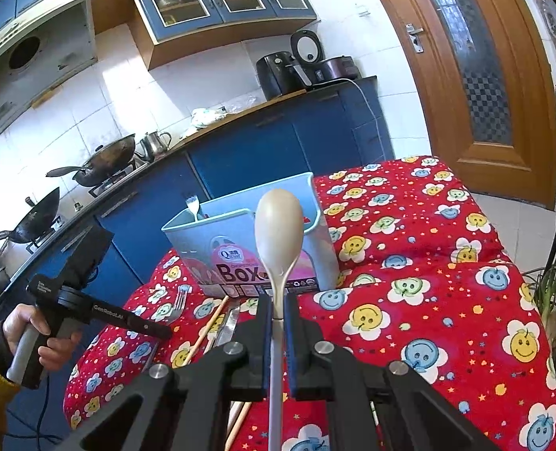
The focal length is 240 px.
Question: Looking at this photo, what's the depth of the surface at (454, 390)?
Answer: 9.9 cm.

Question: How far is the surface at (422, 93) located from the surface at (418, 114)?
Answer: 15.1 cm.

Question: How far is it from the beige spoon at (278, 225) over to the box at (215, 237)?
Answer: 13.6 cm.

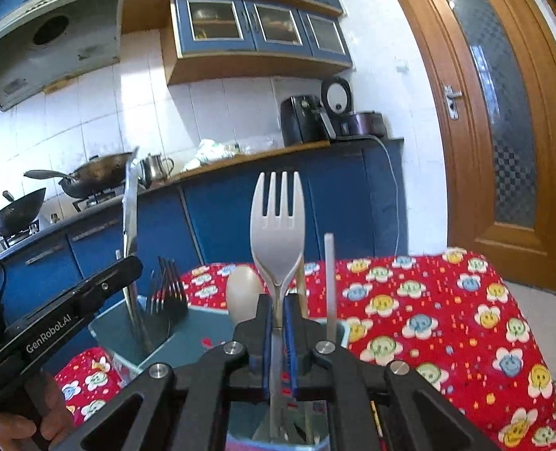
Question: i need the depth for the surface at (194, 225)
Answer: 71.2 cm.

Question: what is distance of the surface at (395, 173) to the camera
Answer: 128.0 cm.

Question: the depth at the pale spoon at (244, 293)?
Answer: 13.3 cm.

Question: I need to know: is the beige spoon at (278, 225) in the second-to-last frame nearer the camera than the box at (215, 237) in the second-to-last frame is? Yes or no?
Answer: Yes.

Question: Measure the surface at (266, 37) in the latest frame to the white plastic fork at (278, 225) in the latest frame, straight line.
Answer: 125.1 cm.

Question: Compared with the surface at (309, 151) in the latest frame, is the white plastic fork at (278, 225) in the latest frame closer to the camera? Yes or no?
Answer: Yes.

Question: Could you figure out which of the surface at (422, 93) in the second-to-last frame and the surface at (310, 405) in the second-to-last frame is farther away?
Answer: The surface at (422, 93) in the second-to-last frame.

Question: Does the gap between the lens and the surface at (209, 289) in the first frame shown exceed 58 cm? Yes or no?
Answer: No.

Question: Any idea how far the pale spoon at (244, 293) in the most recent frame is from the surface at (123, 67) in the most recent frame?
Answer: 138.1 cm.

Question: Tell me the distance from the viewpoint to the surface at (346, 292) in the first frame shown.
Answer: 22.3 cm.

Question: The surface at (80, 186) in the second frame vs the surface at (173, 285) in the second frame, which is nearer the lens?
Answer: The surface at (173, 285) in the second frame.

